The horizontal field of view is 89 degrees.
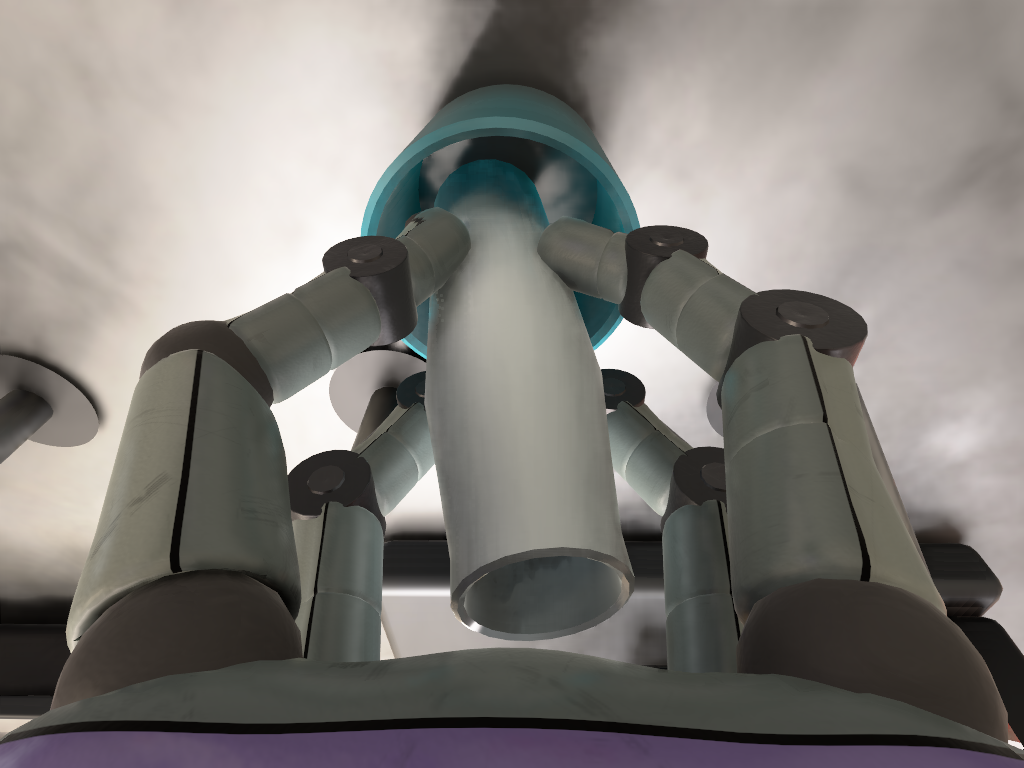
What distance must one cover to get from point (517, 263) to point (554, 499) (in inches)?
2.26

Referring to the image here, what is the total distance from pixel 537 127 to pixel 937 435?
0.27 m

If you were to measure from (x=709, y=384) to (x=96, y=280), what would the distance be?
27.2 cm

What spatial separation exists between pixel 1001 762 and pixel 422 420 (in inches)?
4.03

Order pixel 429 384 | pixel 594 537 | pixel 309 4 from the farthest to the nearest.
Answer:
1. pixel 309 4
2. pixel 429 384
3. pixel 594 537

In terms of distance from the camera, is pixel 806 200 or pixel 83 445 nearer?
pixel 806 200

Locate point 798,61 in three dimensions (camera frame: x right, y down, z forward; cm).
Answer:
(9.0, -10.2, 16.4)

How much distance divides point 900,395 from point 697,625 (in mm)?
228

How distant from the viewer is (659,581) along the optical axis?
292 millimetres

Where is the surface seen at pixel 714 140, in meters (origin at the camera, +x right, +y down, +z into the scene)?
(0.070, -0.084, 0.178)

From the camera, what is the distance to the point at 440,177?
183 mm

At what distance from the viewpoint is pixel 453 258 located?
112 mm

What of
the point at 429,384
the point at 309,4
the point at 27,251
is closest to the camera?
the point at 429,384

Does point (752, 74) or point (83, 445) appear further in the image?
point (83, 445)

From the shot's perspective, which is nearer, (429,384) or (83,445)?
(429,384)

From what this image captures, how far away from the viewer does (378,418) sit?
22.6 cm

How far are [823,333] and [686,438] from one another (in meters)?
0.20

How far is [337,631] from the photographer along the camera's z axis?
80 millimetres

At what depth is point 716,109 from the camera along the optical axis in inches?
6.80

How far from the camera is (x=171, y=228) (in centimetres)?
20.3

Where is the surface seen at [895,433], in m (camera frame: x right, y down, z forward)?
(0.192, 0.025, 0.260)

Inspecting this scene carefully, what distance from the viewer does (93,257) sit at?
212 millimetres

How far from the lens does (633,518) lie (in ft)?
1.00
